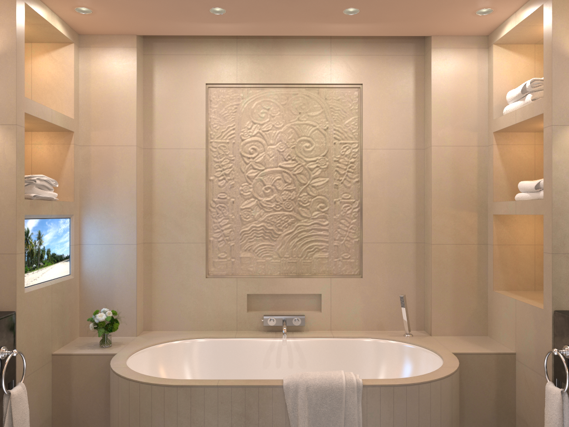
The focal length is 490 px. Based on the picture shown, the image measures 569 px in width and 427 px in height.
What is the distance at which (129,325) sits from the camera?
320 centimetres

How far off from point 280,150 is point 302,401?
1.73 meters

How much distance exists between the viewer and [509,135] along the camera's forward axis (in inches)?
124

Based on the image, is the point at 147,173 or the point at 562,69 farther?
the point at 147,173

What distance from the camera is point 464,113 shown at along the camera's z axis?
127 inches

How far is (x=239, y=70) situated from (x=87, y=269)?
1.66m

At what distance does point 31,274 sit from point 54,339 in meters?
0.46

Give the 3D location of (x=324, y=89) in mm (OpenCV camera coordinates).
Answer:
(273, -854, 3387)

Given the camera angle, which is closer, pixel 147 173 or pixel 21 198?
pixel 21 198

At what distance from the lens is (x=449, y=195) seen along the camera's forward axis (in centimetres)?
322

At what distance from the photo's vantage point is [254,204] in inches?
133

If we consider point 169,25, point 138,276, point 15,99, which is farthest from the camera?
point 138,276

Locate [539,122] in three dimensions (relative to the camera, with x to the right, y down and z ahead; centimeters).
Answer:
(144, -52, 279)

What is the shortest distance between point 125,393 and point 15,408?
0.48m

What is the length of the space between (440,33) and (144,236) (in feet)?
7.74

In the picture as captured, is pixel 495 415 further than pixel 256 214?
No

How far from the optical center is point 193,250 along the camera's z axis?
3.35 m

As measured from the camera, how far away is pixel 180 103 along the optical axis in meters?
3.35

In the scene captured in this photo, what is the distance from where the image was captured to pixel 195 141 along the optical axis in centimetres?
335

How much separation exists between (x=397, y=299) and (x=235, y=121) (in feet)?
5.41

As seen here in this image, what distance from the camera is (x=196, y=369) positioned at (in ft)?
10.2

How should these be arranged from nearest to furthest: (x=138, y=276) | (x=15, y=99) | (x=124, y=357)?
(x=15, y=99) → (x=124, y=357) → (x=138, y=276)

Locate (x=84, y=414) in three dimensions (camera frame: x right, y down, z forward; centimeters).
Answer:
(-115, 115, 282)
